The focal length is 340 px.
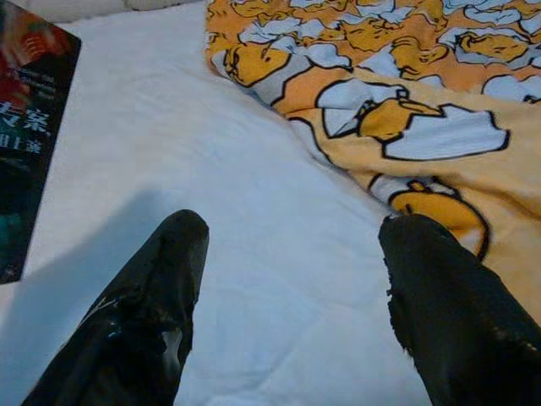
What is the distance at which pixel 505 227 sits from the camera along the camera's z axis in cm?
26.8

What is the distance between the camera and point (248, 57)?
0.523 m

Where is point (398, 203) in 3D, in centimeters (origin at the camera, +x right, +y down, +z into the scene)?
(12.1, 0.4, 31.9)

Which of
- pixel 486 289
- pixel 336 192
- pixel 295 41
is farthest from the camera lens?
pixel 295 41

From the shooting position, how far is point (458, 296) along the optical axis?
0.066m

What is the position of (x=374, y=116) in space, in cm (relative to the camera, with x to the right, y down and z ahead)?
(12.5, -9.8, 40.5)

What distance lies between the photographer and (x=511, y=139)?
0.359 meters

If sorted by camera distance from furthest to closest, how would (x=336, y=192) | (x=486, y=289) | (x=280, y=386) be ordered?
(x=336, y=192) > (x=280, y=386) > (x=486, y=289)

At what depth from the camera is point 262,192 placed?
0.371 m

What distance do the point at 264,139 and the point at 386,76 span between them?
0.645 ft

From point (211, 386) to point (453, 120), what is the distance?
37.1cm

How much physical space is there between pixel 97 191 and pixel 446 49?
0.593m

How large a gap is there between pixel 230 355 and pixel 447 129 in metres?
0.327

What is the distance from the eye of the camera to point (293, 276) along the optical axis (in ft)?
0.974

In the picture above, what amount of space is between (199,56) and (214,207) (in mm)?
444

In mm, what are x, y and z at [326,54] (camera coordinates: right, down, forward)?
(102, -259, 608)

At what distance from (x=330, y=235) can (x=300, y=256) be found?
3.7 centimetres

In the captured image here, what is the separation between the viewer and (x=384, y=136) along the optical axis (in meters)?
0.381

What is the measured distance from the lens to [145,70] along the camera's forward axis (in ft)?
2.141

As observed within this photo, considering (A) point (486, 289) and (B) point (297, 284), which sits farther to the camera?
(B) point (297, 284)

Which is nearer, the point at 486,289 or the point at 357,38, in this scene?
the point at 486,289

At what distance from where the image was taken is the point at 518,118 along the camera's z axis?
0.384m

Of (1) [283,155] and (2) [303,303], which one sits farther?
(1) [283,155]
